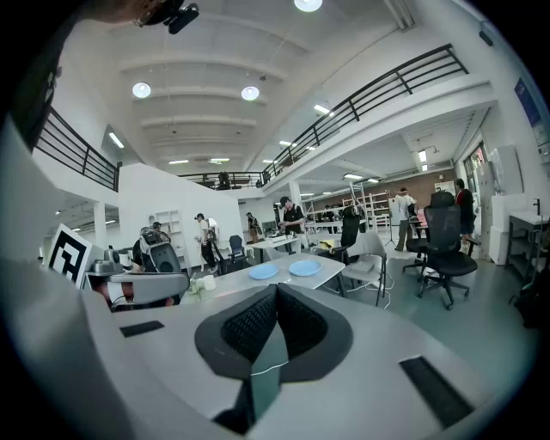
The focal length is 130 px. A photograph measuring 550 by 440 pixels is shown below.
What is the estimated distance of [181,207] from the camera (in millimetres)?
3436

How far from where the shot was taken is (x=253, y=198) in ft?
21.128

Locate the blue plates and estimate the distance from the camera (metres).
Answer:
(264, 272), 1.031 metres

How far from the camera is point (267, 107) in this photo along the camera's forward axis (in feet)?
15.706

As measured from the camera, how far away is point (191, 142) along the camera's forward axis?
18.112 ft

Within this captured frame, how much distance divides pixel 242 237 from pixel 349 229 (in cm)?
358.4

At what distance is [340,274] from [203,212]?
4.155 m

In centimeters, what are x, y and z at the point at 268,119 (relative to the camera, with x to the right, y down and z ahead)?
(-41.3, -464.8, 500.3)

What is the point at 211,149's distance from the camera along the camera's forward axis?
6.788 m

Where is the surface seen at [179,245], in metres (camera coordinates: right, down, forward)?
(-2.931, 0.727, 3.284)

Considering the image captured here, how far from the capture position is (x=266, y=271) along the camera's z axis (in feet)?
3.481

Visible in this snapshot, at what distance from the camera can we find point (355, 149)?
2394 millimetres

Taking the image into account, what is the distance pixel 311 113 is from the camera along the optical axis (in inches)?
188.54

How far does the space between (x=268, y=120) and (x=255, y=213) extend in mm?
4733

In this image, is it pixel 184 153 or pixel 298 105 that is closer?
pixel 298 105

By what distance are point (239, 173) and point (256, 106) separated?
331.1 centimetres

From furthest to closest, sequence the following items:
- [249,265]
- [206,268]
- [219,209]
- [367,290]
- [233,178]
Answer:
[233,178] > [219,209] > [206,268] > [249,265] > [367,290]

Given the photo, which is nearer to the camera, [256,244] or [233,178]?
[256,244]
